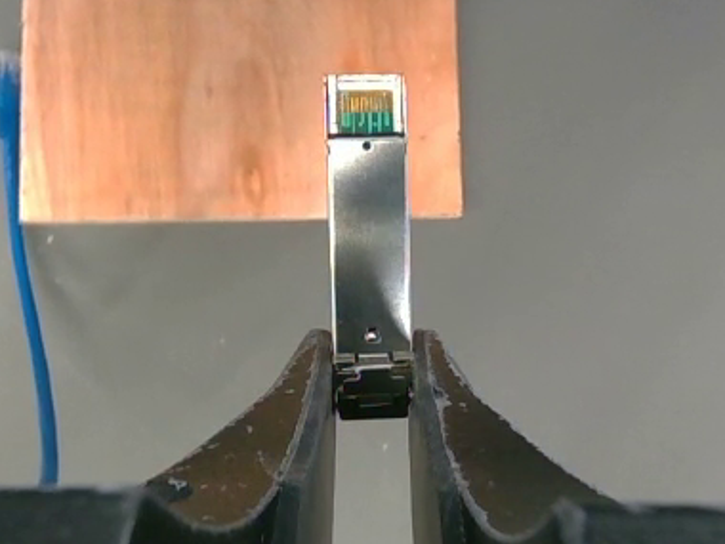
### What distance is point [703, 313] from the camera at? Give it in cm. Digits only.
41.6

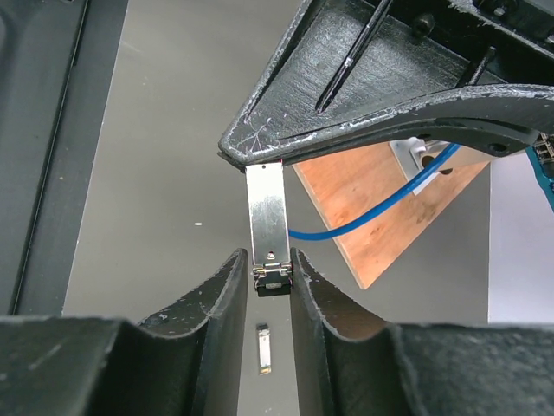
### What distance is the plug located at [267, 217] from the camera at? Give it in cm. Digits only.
12.3

